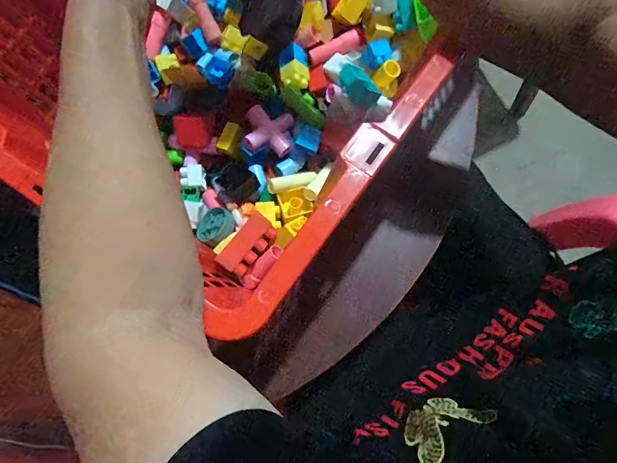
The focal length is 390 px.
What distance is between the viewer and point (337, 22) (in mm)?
426

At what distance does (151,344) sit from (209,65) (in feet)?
1.176

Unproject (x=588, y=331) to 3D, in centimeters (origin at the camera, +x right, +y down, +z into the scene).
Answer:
(16.5, 5.9, 22.6)

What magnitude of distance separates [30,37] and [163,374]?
13.91 inches

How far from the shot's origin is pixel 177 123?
401 millimetres

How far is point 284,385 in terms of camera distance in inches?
14.38

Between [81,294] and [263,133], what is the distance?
25.7 centimetres

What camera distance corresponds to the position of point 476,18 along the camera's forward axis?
26.8 cm

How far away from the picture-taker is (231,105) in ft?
1.376

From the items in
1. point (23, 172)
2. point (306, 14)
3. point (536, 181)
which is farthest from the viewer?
point (536, 181)

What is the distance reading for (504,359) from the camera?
0.255 meters

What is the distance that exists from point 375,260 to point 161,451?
0.299 metres

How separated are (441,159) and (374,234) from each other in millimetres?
117

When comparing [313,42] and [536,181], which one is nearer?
[313,42]

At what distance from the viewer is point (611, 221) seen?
1.295 feet

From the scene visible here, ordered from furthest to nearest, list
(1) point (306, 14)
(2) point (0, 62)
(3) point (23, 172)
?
(1) point (306, 14)
(2) point (0, 62)
(3) point (23, 172)

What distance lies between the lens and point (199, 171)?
0.410 metres

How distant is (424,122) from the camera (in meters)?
0.442

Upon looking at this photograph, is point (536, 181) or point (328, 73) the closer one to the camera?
point (328, 73)

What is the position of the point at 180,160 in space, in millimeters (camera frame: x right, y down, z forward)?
(-138, -76, 421)

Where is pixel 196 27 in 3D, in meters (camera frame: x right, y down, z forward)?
(-0.130, -0.239, 0.455)

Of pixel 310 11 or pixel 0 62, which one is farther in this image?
pixel 310 11

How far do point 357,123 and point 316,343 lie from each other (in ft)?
0.753
